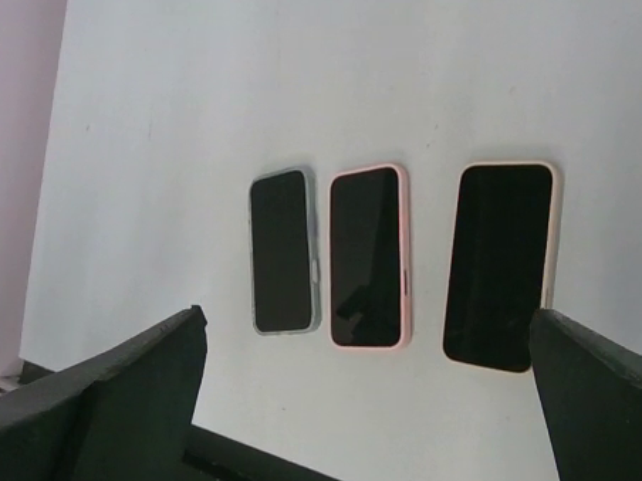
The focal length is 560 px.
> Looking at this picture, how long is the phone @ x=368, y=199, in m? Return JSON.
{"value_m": 0.148}
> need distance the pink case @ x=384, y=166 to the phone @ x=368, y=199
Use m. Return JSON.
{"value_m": 0.030}
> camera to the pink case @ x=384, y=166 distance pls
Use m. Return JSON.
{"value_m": 0.456}
